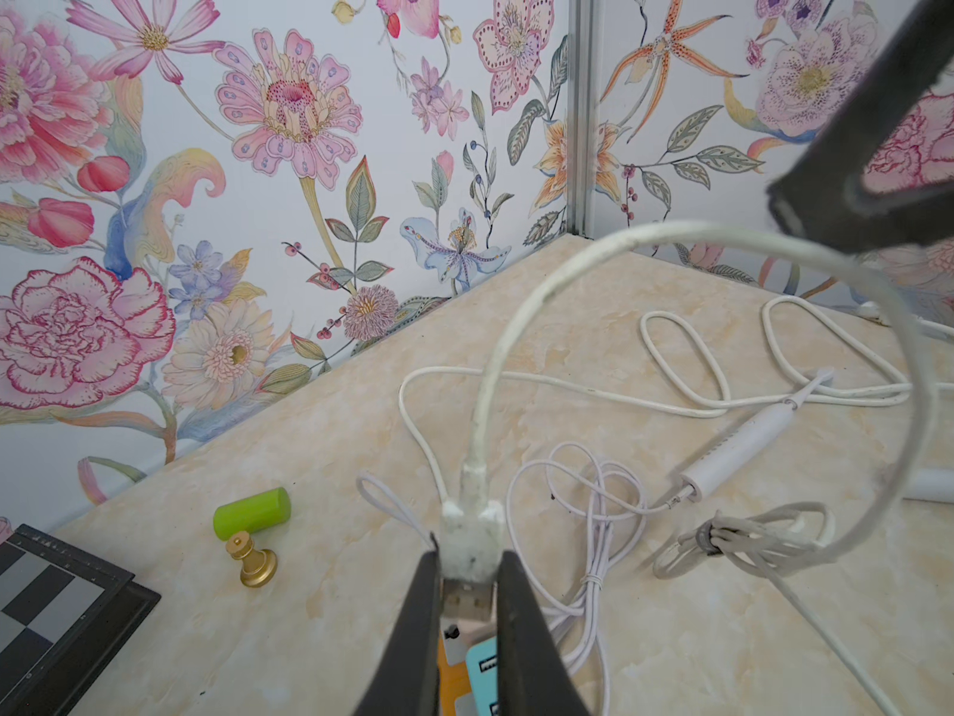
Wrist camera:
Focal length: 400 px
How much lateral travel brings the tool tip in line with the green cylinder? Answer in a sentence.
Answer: The off-center distance of the green cylinder from the gripper centerline is 7.5 inches to the left.
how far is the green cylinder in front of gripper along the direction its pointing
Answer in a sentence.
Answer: Ignoring sideways offset, the green cylinder is ahead of the fingertips along the tool axis by 7.8 inches.
